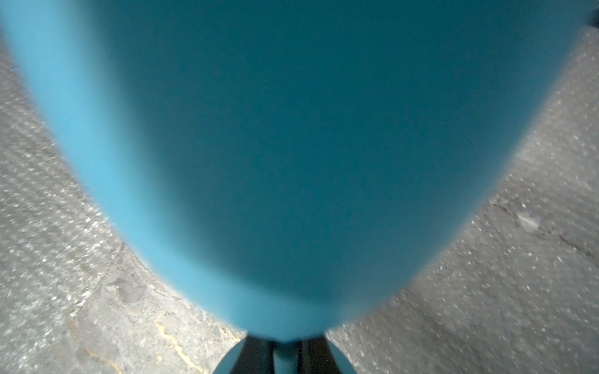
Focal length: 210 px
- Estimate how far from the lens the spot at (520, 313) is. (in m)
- 0.193 metres
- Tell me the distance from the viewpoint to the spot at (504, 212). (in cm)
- 22.2 centimetres
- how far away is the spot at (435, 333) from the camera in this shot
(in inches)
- 7.3 inches
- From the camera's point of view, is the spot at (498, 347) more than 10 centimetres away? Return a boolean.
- True
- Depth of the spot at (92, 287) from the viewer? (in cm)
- 19.5 centimetres
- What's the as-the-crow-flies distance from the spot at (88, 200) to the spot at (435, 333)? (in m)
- 0.361 metres
